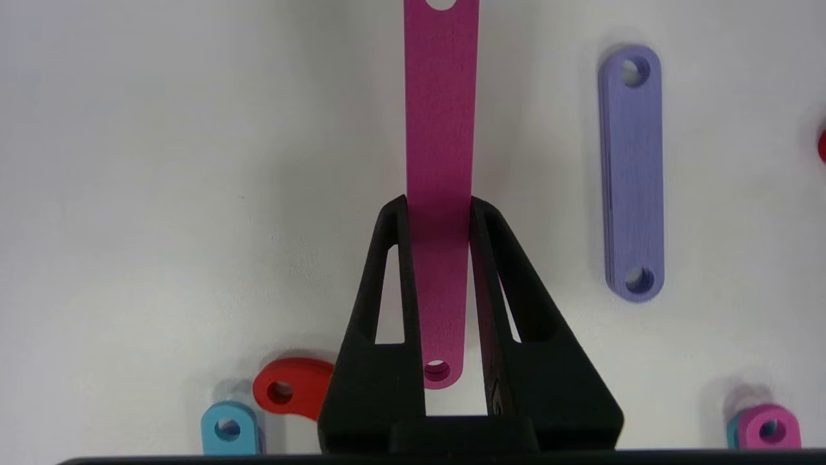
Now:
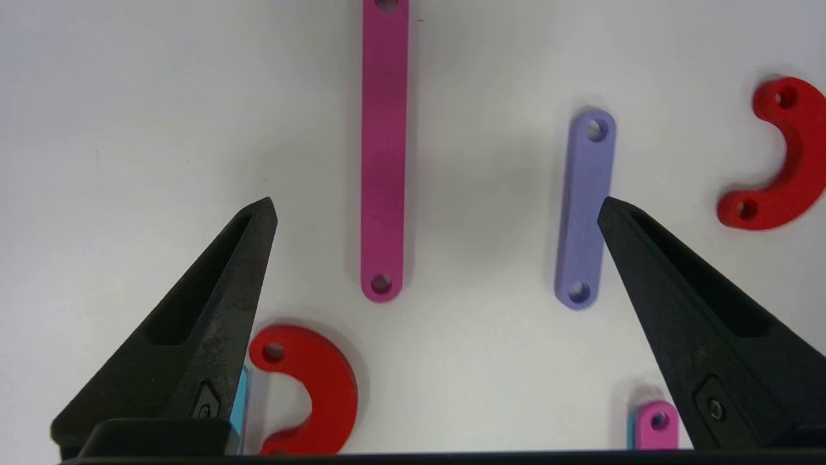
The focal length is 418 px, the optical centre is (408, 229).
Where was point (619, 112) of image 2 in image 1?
[660, 46]
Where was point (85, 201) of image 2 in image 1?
[61, 250]
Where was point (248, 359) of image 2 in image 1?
[255, 402]
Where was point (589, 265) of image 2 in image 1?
[648, 245]
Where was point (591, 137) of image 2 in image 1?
[627, 82]
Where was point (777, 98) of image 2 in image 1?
out of view
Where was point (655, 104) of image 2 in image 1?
[711, 24]
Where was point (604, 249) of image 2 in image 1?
[664, 222]
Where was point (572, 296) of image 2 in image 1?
[629, 285]
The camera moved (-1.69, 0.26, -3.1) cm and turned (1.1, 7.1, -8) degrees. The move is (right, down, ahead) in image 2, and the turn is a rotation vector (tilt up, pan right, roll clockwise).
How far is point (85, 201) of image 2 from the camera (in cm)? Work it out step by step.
Match in image 1: (61, 250)
Lens distortion: small
Without the rotation = (61, 250) rotated by (-1.1, -7.1, 8) degrees = (-37, 203)
Disparity in x = -37 - 85 = -122 px
Pixels from centre = -37 - 408 = -445 px
Depth = (focal length * move right - pixels from centre * move ahead) / disparity = (418 * (-1.69) - (-445) * (-3.1)) / (-122) = (-706.42 - 1379.5) / (-122) = -2085.92 / (-122) = 17.1 cm
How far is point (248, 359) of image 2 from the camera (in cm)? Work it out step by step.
Match in image 1: (255, 402)
Lens distortion: small
Without the rotation = (255, 402) rotated by (-1.1, -7.1, 8) degrees = (166, 394)
Disparity in x = 166 - 248 = -82 px
Pixels from centre = 166 - 408 = -242 px
Depth = (focal length * move right - pixels from centre * move ahead) / disparity = (418 * (-1.69) - (-242) * (-3.1)) / (-82) = (-706.42 - 750.2) / (-82) = -1456.62 / (-82) = 17.8 cm
